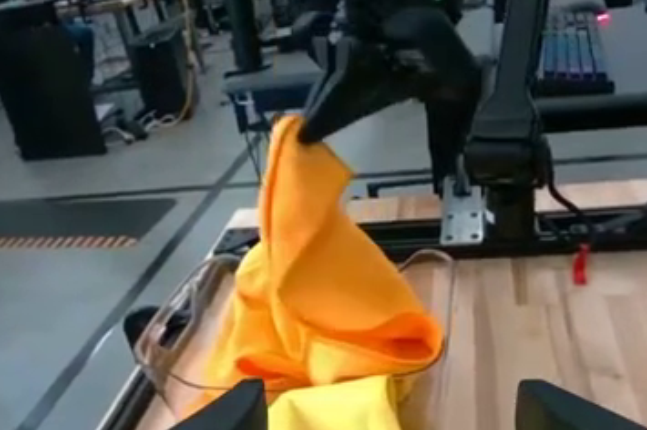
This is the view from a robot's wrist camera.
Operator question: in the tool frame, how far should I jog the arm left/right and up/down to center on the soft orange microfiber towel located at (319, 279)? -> Left: 2.7 centimetres, then down: 8.5 centimetres
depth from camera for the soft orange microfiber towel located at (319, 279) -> About 45.7 centimetres
